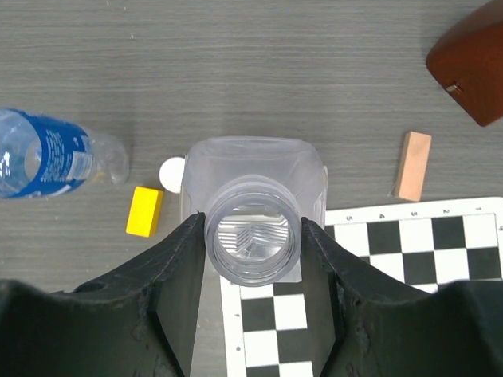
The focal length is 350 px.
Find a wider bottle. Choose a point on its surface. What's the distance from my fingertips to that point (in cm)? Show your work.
Where the fingertips would meet: at (252, 225), depth ~ 14.9 cm
Wider bottle: at (21, 154), depth ~ 21.4 cm
Ahead = object depth - fingertip depth = 21.4 - 14.9 = 6.5 cm
Right of the fingertips ~ -14.6 cm
Down from the fingertips ~ -3.7 cm
Straight-line distance = sqrt(ahead**2 + right**2 + down**2) = sqrt(6.5**2 + (-14.6)**2 + (-3.7)**2) = 16.4 cm
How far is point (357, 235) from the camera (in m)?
0.388
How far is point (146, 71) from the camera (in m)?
0.394
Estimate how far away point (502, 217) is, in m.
0.392
